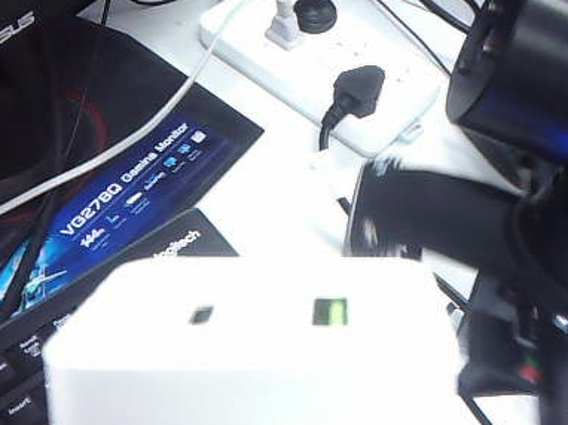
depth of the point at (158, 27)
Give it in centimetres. 55.6 cm
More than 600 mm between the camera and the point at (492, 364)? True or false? False
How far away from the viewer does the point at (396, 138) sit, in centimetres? 48.8 cm
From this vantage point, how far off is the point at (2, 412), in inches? 13.7 in
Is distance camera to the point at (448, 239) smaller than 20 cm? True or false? False
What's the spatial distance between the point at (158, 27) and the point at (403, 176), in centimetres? 33.2 cm
